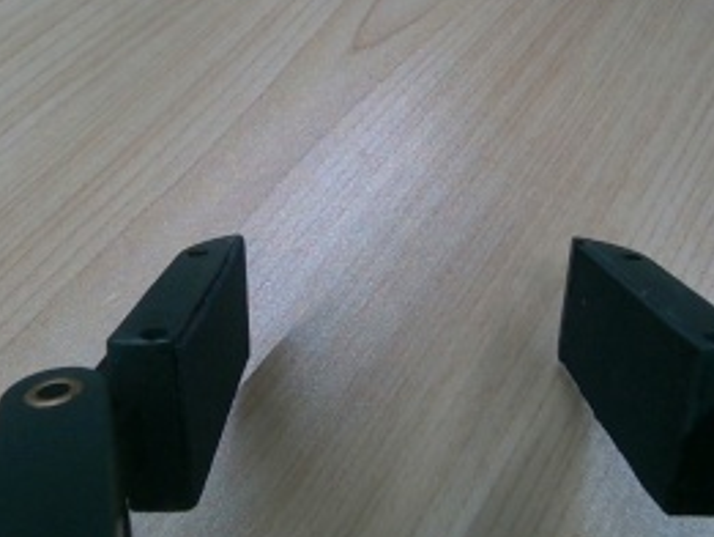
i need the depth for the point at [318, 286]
About 4.7 inches
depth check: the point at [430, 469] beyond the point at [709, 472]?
Yes
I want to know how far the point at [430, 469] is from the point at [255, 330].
About 1.6 inches
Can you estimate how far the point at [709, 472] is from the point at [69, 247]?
About 4.7 inches
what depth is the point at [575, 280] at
About 3.6 inches
